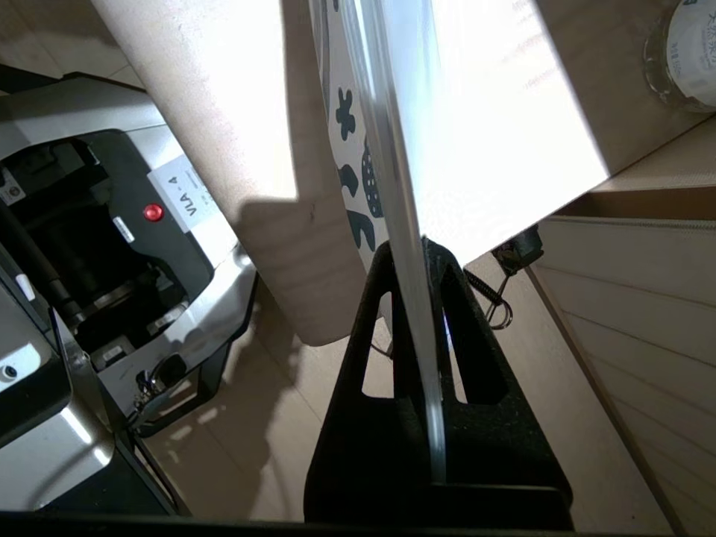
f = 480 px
From the camera's point of view, is the spot at pixel column 604, row 388 more than 60 cm away? (yes/no)
yes
what depth is the spot at pixel column 608, row 315 at
Round it.
89 cm
How far away from the viewer does the spot at pixel column 510, row 48 sit? Round it.
26 cm
